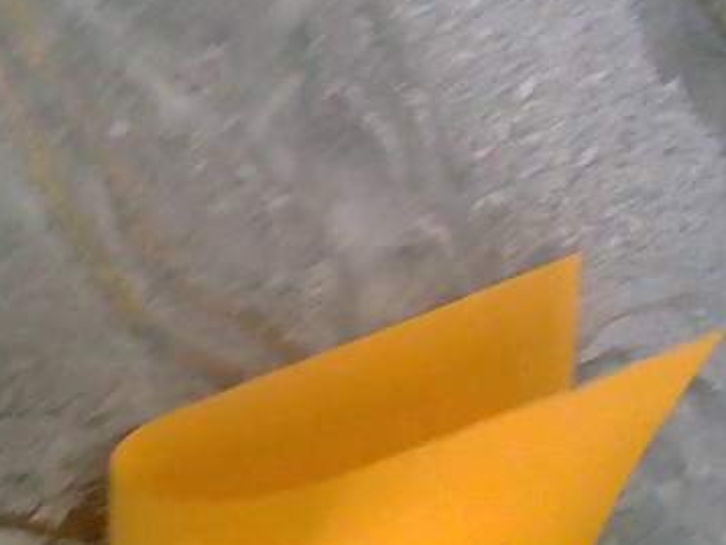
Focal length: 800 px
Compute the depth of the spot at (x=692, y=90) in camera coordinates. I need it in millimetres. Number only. 165
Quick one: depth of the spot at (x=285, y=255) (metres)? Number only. 0.101
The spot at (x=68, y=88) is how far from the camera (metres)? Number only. 0.079
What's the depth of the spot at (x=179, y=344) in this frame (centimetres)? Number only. 9.3
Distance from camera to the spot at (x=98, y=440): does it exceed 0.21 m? no
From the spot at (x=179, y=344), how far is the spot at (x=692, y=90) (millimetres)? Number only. 123
